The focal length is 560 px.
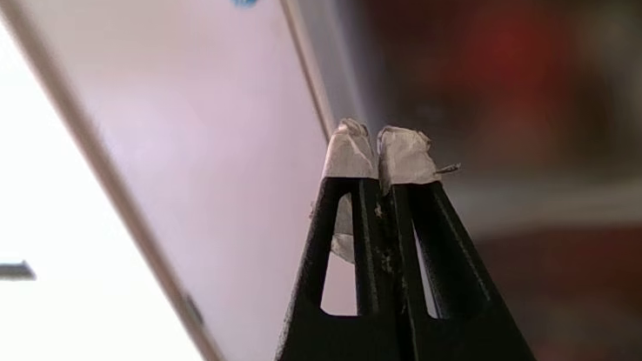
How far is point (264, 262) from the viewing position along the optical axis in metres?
1.252

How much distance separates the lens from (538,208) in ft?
2.266

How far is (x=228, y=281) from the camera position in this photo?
1.336 m

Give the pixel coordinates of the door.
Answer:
(551, 65)

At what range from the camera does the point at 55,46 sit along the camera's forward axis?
104.7 cm

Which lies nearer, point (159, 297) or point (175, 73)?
point (175, 73)

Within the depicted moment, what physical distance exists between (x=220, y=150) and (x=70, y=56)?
33.3cm

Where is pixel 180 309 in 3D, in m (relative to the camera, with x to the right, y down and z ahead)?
(-0.363, 0.330, 1.452)

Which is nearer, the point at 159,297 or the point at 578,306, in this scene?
the point at 578,306

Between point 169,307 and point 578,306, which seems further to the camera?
point 169,307

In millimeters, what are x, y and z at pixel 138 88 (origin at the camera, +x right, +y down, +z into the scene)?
(-343, -174, 1049)

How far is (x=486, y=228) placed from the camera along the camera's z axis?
72.9cm

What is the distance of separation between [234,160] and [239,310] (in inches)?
18.58

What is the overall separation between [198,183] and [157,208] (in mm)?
149

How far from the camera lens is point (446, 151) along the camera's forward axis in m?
0.711

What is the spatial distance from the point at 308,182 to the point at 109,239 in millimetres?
567

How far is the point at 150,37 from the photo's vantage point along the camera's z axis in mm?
975

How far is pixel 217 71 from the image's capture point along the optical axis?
3.207ft
